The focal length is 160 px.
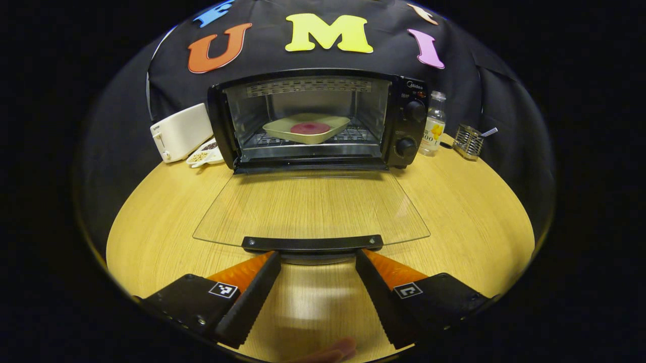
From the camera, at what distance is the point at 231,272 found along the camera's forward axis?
89 mm

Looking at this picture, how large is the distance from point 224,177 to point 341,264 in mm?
274

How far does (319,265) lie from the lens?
0.149m

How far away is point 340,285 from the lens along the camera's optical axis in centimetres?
12.9

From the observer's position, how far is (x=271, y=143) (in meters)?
0.290

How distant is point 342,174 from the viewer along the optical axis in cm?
27.6

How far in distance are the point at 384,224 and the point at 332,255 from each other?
0.275 ft

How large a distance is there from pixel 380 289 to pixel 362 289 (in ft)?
0.201

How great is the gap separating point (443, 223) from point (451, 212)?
0.036 meters

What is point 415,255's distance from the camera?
0.483ft

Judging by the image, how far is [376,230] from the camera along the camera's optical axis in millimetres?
182

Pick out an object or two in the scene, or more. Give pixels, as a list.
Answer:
- round red food (310, 127)

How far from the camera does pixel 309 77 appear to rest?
0.166 metres

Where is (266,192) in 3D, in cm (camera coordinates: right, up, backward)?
(-8.6, -1.4, -24.4)

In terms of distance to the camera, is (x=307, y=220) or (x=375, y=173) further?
(x=375, y=173)

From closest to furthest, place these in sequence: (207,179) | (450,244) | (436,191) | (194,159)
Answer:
1. (450,244)
2. (436,191)
3. (207,179)
4. (194,159)

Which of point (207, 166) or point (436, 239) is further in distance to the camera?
point (207, 166)

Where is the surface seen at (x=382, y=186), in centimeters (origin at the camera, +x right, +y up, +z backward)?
(9.9, -0.3, -24.8)
